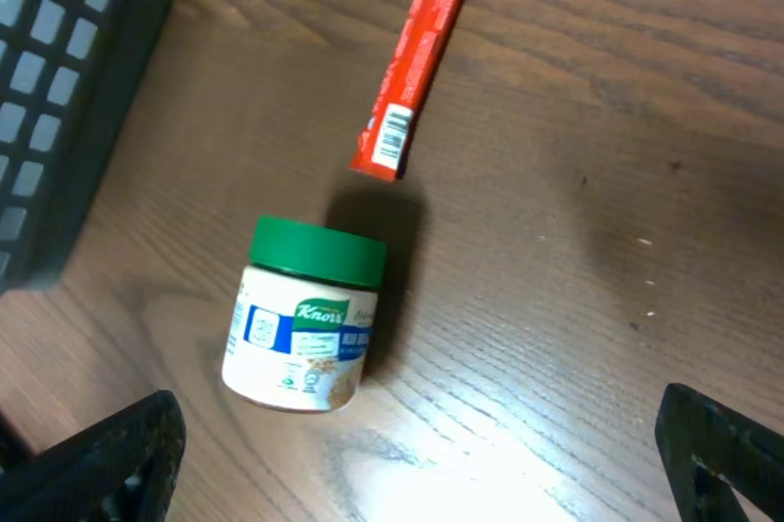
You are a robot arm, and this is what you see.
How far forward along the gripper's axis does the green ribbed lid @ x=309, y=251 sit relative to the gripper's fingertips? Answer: 11.7 cm
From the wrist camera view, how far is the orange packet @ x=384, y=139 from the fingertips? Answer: 19.0 cm
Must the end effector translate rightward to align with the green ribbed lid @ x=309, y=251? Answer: no
